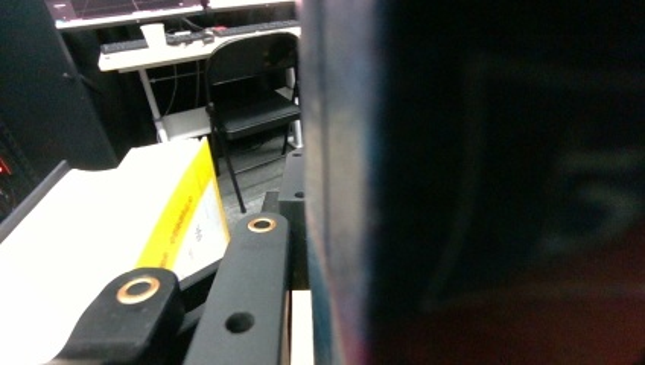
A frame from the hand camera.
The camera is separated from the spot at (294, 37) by 1.45 metres.
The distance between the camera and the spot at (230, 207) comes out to 1.60 metres.
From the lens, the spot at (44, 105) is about 1.26 metres away.
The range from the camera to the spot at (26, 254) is 0.12 metres.
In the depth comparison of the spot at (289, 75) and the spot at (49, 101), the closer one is the spot at (49, 101).
